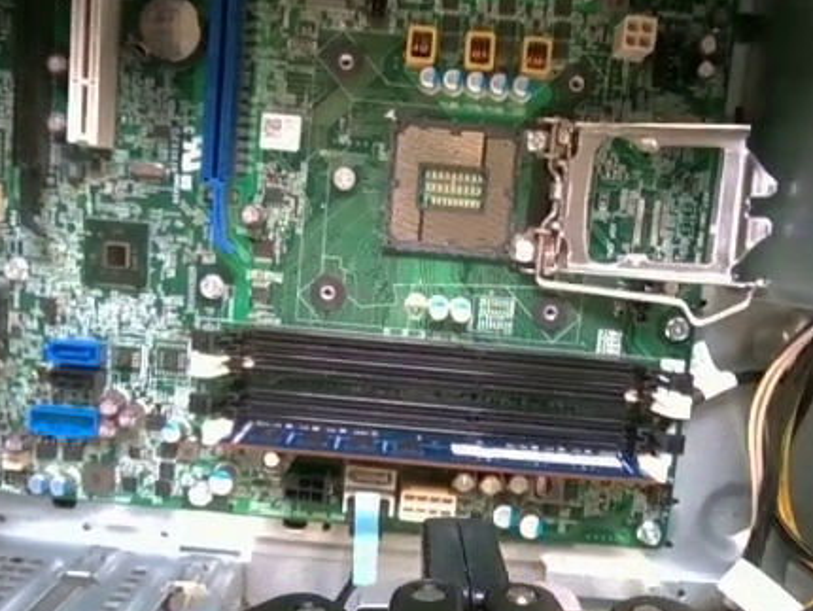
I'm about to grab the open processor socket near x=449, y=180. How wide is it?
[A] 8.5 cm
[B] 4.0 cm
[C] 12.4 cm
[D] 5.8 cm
B
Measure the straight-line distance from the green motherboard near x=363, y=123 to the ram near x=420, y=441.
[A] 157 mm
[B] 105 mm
B
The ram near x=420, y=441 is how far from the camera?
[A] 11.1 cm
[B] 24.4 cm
B
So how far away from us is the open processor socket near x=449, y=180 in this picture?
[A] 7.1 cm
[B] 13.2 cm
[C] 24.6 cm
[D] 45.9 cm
C
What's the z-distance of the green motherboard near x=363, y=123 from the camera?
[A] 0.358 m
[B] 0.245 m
B
